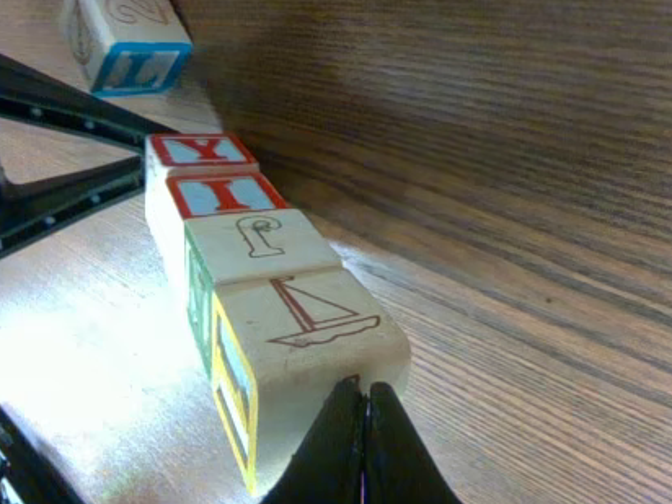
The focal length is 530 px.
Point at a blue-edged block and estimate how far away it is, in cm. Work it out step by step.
Location: (129, 75)
Endpoints: (100, 70), (180, 70)
Size in the image = 180 - 100 = 80 px
Real size ~ 2.9 cm
Distance = focal length * real size / size in the image = 530 * 2.9 / 80 = 19.2 cm
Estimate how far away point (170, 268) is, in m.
0.152
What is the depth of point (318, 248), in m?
0.128
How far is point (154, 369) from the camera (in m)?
0.278
